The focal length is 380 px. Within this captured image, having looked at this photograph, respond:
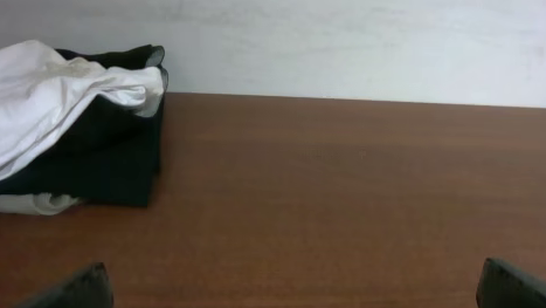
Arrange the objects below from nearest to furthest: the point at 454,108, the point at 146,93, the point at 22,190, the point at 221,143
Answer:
the point at 22,190
the point at 146,93
the point at 221,143
the point at 454,108

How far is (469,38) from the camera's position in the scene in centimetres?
56.3

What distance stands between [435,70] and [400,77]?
0.187ft

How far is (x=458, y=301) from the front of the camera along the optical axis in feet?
0.956

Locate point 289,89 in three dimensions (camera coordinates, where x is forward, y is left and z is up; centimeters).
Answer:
(62.3, -2.8, 10.6)

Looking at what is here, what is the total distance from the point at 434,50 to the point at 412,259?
379 millimetres

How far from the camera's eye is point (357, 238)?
0.352 meters

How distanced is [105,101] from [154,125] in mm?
67

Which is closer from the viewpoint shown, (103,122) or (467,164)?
(103,122)

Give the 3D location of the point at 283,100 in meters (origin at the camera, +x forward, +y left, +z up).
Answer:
(0.614, -0.018, 0.087)

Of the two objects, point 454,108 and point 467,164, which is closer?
point 467,164

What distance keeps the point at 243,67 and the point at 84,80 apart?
0.269m

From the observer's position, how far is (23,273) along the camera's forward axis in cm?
31.4

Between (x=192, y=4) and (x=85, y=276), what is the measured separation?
540 millimetres

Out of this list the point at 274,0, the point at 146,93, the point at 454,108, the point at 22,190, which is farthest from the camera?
the point at 454,108

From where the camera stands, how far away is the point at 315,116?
567mm

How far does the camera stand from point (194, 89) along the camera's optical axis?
2.072 feet

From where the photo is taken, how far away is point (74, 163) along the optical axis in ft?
1.277

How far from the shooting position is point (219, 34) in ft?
1.911

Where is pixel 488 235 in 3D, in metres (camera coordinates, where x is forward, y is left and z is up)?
(0.354, -0.209, -0.079)

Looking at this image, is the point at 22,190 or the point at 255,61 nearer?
the point at 22,190

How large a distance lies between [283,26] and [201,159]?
0.818 feet

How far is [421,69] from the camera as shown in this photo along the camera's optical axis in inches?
23.38
